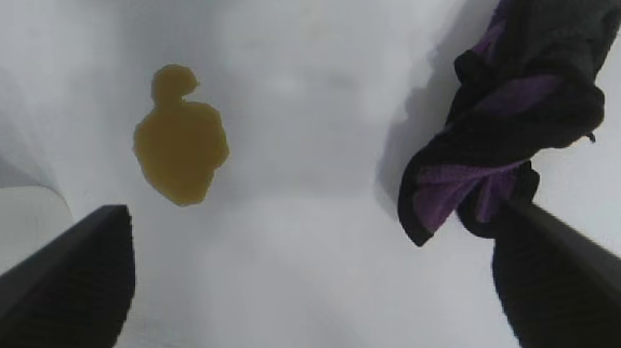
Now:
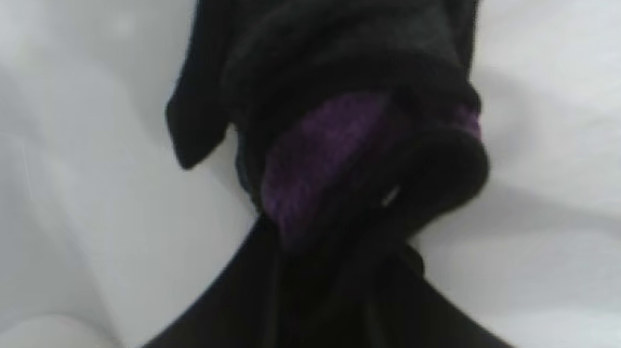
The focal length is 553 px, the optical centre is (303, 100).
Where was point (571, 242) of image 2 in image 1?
[347, 141]
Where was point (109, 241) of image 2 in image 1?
[119, 157]
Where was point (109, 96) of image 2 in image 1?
[126, 80]
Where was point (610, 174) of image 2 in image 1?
[362, 106]
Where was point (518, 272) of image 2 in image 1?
[323, 159]
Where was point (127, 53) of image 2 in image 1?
[136, 58]
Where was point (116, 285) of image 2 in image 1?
[121, 182]
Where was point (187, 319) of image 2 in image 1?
on the gripper
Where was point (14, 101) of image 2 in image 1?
[77, 84]
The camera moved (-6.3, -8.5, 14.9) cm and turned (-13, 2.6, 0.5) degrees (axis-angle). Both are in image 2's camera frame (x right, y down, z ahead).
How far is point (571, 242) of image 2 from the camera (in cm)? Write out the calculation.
Match in image 1: (347, 141)
Lens distortion: small
Corrected for the turn = (347, 141) rotated by (13, -2.6, -0.5) degrees = (322, 15)
Parallax in x = 322 - 571 = -249 px
Pixels from centre = 322 - 303 = 19 px
Depth = (focal length * move right - pixels from centre * move ahead) / parallax = (553 * (-6.3) - 19 * 14.9) / (-249) = (-3483.9 - 283.1) / (-249) = -3767 / (-249) = 15.1 cm
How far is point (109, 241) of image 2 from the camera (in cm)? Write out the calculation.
Match in image 1: (119, 157)
Lens distortion: small
Corrected for the turn = (119, 157) rotated by (13, -2.6, -0.5) degrees = (90, 33)
Parallax in y = 33 - 241 = -208 px
Pixels from centre = 33 - 100 = -67 px
Depth = (focal length * move down - pixels from centre * move ahead) / parallax = (553 * (-8.5) - (-67) * 14.9) / (-208) = (-4700.5 - (-998.3)) / (-208) = -3702.2 / (-208) = 17.8 cm
